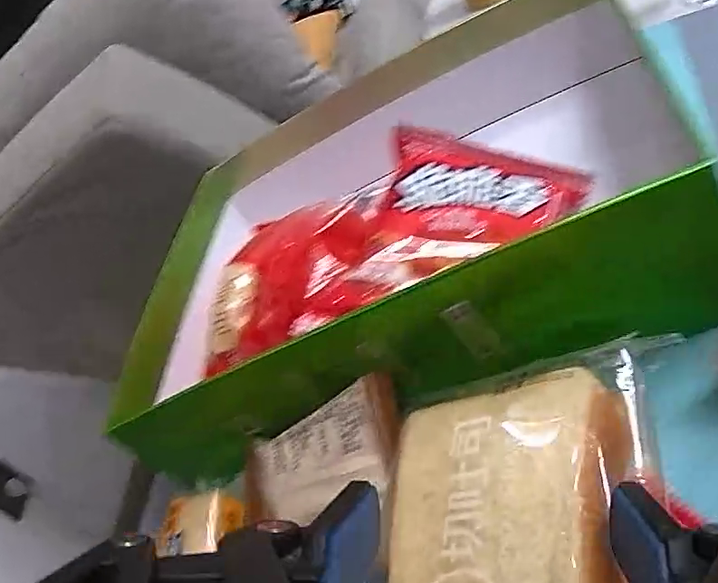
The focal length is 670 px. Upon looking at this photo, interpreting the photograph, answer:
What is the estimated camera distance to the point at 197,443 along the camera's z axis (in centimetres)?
28.4

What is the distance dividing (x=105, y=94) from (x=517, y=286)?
353 mm

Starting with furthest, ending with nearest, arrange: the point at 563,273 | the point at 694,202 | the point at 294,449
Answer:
the point at 294,449 → the point at 563,273 → the point at 694,202

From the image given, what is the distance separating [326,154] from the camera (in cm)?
41.0

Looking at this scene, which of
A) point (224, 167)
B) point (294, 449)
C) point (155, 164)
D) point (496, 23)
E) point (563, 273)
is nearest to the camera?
point (563, 273)

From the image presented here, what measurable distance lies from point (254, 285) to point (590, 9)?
225mm

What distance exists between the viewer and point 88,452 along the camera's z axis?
120.6 cm

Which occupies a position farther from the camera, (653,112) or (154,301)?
(154,301)

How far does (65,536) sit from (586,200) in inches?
44.67

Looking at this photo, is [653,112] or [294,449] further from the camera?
[653,112]

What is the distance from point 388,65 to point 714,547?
1.083 feet

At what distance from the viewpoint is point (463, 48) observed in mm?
351

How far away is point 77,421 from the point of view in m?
1.211

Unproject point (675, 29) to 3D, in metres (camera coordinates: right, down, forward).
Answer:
(0.177, -0.157, 0.339)

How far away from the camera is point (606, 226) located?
183 millimetres

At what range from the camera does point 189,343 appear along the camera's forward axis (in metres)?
0.358

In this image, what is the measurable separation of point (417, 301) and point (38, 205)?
399mm

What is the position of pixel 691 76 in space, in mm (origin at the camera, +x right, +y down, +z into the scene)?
(165, -115, 303)

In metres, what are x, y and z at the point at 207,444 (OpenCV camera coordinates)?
(-0.068, 0.065, 0.285)

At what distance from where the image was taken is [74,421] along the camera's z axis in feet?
3.964

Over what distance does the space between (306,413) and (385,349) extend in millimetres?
51

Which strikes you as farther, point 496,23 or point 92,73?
point 92,73

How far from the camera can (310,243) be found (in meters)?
0.295
